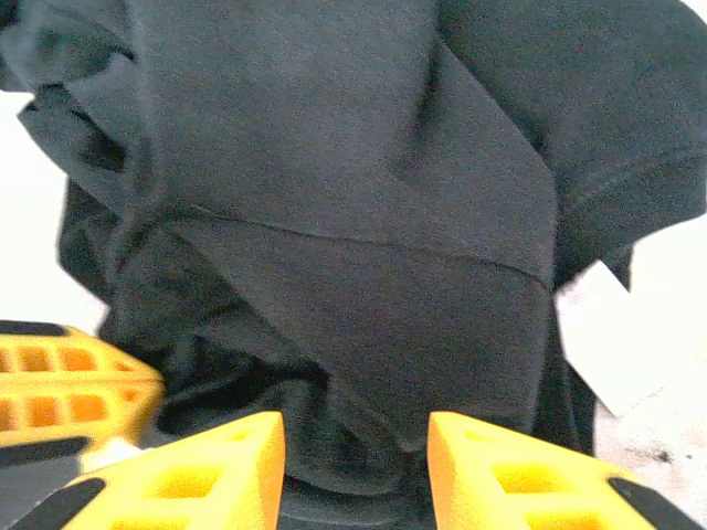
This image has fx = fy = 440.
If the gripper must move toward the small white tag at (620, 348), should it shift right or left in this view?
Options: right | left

right

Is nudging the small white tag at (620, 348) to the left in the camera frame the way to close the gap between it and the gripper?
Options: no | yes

yes

